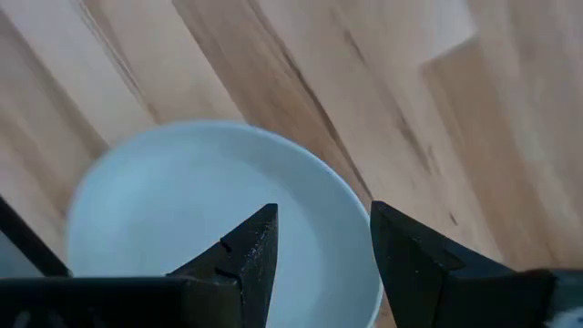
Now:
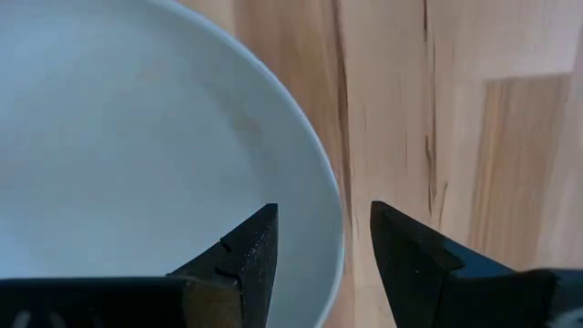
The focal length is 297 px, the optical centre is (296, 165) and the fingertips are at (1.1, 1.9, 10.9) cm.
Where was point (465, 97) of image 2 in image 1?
[409, 80]
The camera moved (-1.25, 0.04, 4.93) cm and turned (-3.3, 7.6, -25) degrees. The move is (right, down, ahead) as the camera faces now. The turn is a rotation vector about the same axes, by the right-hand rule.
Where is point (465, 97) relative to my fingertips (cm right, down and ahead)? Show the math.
Same point in image 1: (409, 80)
Lens distortion: small
Without the rotation = (409, 80) rotated by (3.3, -7.6, 25) degrees = (396, 112)
Shift in x = 396 - 465 = -69 px
Pixels from centre = 396 - 296 = 100 px
Depth = (focal length * move right - pixels from centre * move ahead) / shift = (297 * (-1.25) - 100 * 4.93) / (-69) = (-371.25 - 493) / (-69) = -864.25 / (-69) = 12.5 cm
Right of the camera = (x - centre x) * depth / focal length = (465 - 296) * 12.5 / 297 = 7.1 cm
Down from the camera = (y - centre y) * depth / focal length = (97 - 165) * 12.5 / 297 = -2.9 cm
From the fingertips = (right, down, depth) - fingertips = (7.1, -2.9, 12.5) - (1.1, 1.9, 10.9) = (6.0, -4.8, 1.6) cm
Would the fingertips close on that exact spot? no
